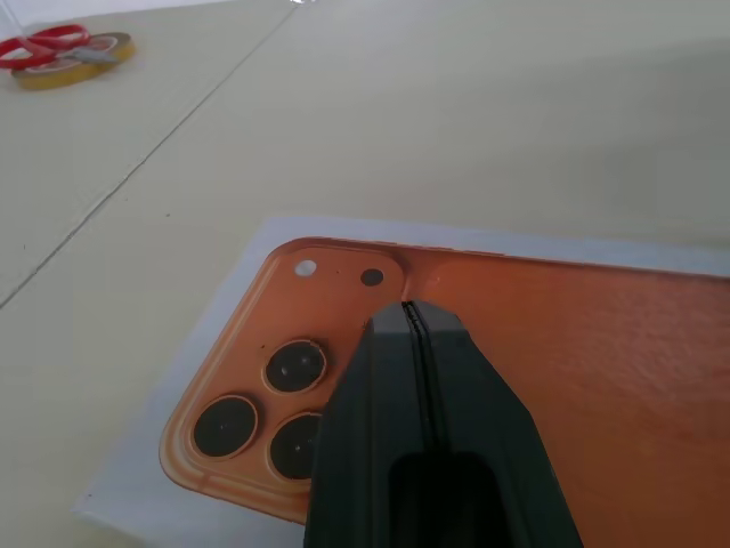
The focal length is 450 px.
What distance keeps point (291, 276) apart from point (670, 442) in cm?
10.0

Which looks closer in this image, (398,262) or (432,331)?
(432,331)

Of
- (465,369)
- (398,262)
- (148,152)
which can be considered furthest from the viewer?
(148,152)

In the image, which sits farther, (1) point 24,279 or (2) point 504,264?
(1) point 24,279

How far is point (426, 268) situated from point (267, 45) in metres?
0.273

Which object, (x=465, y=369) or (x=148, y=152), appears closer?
(x=465, y=369)

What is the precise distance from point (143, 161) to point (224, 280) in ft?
0.384

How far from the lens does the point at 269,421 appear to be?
103 millimetres

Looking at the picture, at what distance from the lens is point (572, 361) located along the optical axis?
0.335ft

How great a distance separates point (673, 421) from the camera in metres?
0.091

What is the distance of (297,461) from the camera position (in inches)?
3.80

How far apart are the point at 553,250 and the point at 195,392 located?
0.340 feet

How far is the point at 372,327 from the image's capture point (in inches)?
3.16

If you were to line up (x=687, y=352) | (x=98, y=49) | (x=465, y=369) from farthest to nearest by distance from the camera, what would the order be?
(x=98, y=49), (x=687, y=352), (x=465, y=369)

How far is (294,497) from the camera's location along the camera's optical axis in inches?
3.62

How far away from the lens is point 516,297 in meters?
0.117

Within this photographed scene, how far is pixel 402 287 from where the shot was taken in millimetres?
126

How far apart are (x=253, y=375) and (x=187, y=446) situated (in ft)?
0.071

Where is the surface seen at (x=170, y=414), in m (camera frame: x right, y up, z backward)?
(-0.047, -0.034, -0.111)

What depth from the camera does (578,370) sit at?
10.0 centimetres

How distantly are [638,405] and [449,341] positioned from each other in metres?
0.050

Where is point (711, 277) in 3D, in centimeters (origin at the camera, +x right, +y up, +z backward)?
(8.6, 0.0, -11.1)

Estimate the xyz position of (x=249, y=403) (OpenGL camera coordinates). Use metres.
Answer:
(-0.027, -0.030, -0.107)
